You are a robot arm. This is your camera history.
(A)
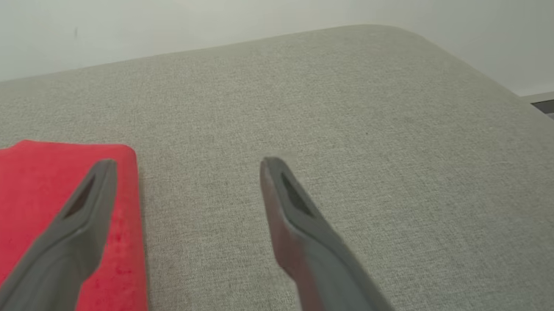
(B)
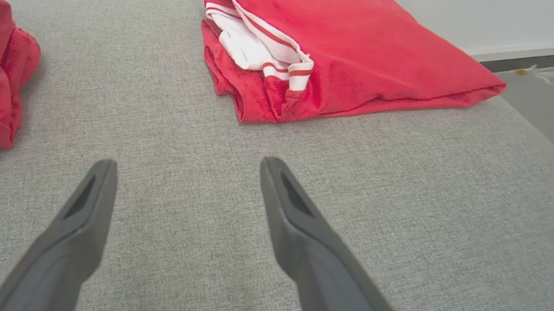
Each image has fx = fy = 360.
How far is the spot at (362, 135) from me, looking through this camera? 26.7 centimeters
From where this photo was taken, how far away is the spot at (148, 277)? 17.6 centimeters
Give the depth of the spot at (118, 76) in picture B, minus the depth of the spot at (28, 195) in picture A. 7.8 centimeters
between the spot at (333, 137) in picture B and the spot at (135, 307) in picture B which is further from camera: The spot at (333, 137) in picture B
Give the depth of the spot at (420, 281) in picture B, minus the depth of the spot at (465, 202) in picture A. -4.4 centimeters
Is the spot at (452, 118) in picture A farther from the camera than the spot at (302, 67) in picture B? Yes
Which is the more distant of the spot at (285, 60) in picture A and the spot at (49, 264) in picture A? The spot at (285, 60) in picture A
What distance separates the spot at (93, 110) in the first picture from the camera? 31.7 centimeters
